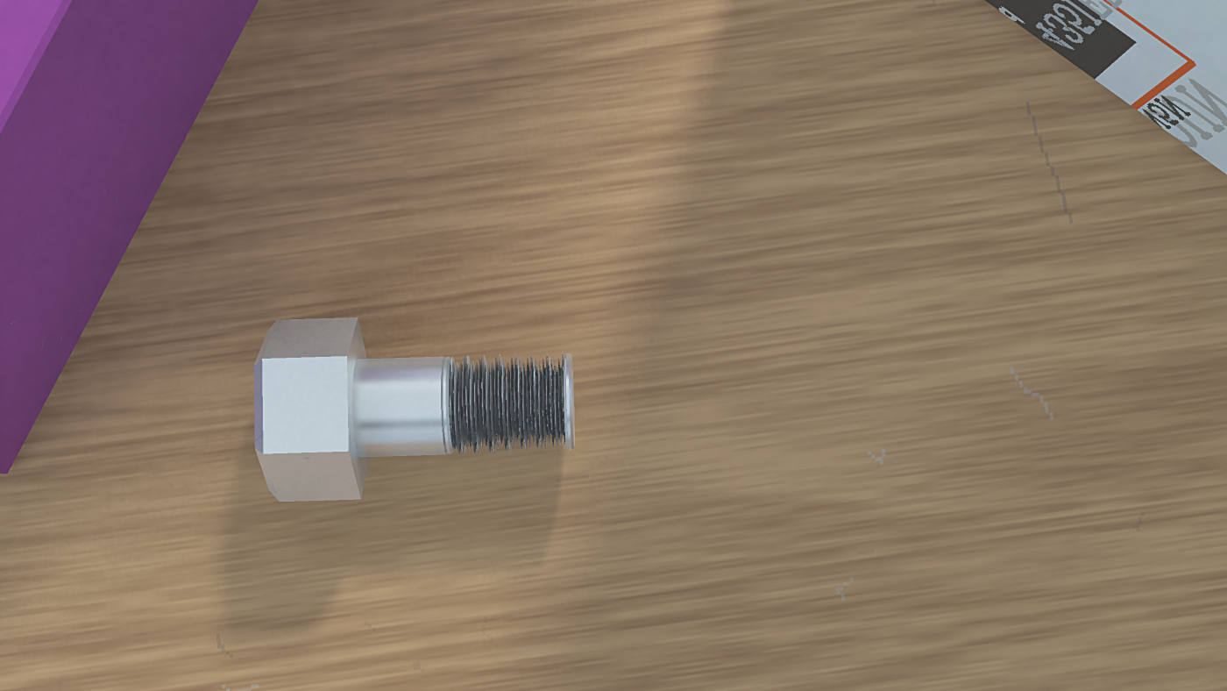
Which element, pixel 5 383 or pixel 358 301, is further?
pixel 358 301

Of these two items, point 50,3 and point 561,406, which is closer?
point 50,3

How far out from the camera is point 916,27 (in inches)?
11.90

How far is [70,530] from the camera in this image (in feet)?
0.968

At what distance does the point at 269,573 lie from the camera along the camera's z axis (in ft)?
0.966

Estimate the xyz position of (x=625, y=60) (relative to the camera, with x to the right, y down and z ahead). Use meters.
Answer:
(0.002, -0.048, 0.302)

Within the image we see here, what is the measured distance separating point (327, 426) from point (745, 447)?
0.228 ft

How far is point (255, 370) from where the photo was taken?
27.4 cm

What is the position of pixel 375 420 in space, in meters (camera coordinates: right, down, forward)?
(-0.037, 0.012, 0.277)

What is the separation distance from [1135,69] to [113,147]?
0.524ft

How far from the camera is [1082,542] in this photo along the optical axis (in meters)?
0.295

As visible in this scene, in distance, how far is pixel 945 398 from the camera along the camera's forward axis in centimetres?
29.7

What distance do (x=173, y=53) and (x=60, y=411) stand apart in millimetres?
64

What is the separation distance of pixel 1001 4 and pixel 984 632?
0.340 ft

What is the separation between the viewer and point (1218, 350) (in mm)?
298

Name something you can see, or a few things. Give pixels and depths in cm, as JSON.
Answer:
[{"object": "bolt", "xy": [387, 407], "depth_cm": 27.7}]

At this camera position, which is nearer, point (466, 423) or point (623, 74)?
point (466, 423)

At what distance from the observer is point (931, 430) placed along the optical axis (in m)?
0.296
